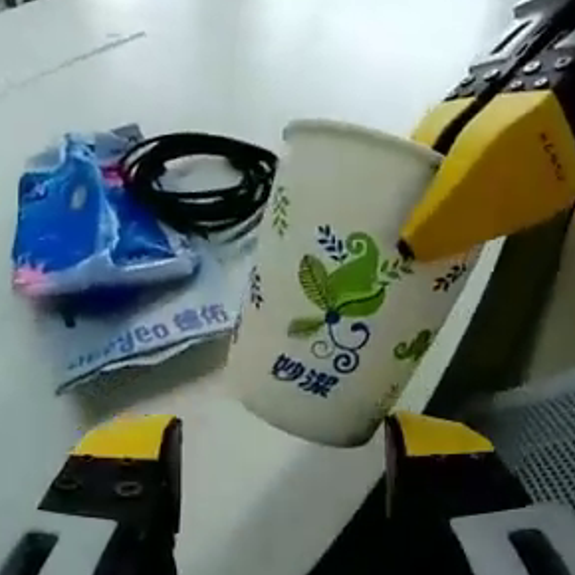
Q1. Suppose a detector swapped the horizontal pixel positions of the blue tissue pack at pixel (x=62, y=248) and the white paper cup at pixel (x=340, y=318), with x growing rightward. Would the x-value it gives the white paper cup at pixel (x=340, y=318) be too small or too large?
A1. Too small

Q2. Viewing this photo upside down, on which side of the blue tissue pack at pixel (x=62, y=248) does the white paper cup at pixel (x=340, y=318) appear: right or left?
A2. Left

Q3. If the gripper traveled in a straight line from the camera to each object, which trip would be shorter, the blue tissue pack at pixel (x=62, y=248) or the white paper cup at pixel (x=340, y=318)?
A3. The white paper cup

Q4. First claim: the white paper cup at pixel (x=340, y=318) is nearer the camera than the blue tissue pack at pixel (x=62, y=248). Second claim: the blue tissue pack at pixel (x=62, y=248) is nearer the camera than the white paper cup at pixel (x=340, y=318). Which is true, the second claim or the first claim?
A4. The first claim

